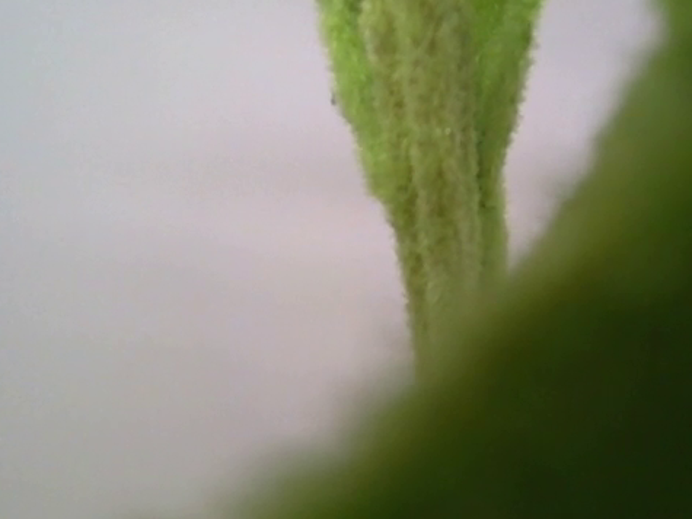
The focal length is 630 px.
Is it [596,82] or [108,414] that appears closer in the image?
[596,82]

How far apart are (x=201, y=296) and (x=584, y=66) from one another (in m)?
0.284

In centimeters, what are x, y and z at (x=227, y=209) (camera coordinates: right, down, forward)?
(-7.1, -3.1, 41.0)

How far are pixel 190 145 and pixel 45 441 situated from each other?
254 mm

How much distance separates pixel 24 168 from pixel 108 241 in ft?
0.206

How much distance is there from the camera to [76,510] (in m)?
0.515

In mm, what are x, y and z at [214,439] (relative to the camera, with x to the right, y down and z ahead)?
(-94, 133, 479)

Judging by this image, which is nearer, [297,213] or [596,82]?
[596,82]

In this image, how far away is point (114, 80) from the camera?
15.42 inches

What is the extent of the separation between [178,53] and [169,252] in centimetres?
12.3

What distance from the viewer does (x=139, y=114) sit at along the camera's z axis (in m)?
0.397

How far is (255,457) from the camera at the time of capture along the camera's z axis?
0.479m

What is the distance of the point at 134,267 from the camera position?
0.431 m

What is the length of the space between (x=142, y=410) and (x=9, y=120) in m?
0.207

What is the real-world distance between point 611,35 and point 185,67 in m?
0.250

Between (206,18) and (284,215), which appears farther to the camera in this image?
(284,215)

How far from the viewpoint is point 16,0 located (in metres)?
0.383

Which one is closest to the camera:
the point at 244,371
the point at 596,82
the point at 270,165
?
the point at 596,82

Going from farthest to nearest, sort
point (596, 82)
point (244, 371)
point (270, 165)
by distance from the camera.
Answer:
point (244, 371), point (270, 165), point (596, 82)

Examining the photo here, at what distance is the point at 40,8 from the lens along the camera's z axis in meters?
0.383

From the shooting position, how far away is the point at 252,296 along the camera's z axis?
0.429m

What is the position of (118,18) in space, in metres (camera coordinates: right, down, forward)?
(-0.125, -0.135, 0.380)

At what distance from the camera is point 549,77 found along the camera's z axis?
0.363 m
